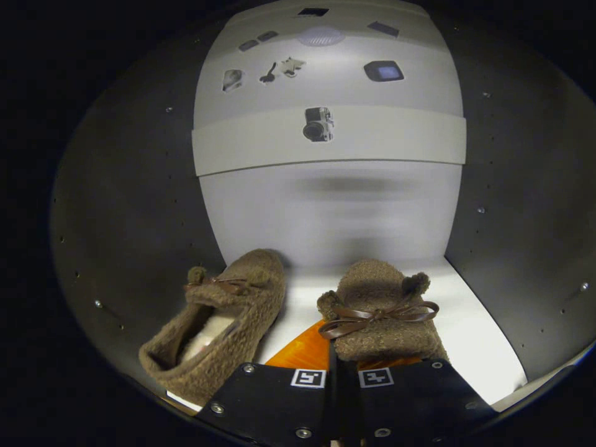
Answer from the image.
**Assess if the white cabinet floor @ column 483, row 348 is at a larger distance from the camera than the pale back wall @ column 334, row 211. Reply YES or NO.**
NO

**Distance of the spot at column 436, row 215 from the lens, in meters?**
Approximately 0.213 meters.

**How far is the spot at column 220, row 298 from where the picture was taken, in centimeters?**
The spot at column 220, row 298 sits about 13.6 centimeters away.

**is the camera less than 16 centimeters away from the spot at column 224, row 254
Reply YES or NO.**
NO

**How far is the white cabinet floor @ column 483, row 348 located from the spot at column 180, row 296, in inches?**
12.5 inches

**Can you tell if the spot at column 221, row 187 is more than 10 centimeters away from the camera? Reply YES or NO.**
YES

